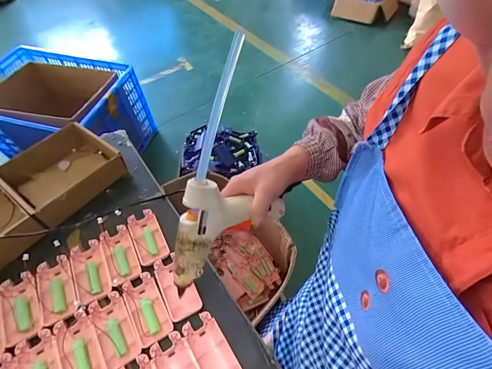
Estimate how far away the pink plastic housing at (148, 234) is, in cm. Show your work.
Endpoints: (131, 215), (152, 264)
Actual size: about 8.6 cm
Apparent size = sqrt((152 - 131)^2 + (264 - 215)^2) = 53 px
Focal length: about 280 px
Distance = focal length * actual size / apparent size = 280 * 8.6 / 53 = 45.4 cm
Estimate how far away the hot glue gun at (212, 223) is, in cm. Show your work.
Endpoints: (202, 180), (183, 293)
Actual size: about 14.8 cm
Apparent size = sqrt((202 - 183)^2 + (293 - 180)^2) = 115 px
Distance = focal length * actual size / apparent size = 280 * 14.8 / 115 = 36.0 cm
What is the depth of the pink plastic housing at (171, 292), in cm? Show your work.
Endpoints: (160, 259), (184, 319)
Actual size: about 9.3 cm
Apparent size = sqrt((184 - 160)^2 + (319 - 259)^2) = 65 px
Distance = focal length * actual size / apparent size = 280 * 9.3 / 65 = 40.1 cm
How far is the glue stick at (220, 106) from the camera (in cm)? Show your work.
Endpoints: (239, 31), (199, 180)
Actual size: about 17.6 cm
Apparent size = sqrt((239 - 199)^2 + (180 - 31)^2) = 154 px
Distance = focal length * actual size / apparent size = 280 * 17.6 / 154 = 32.0 cm
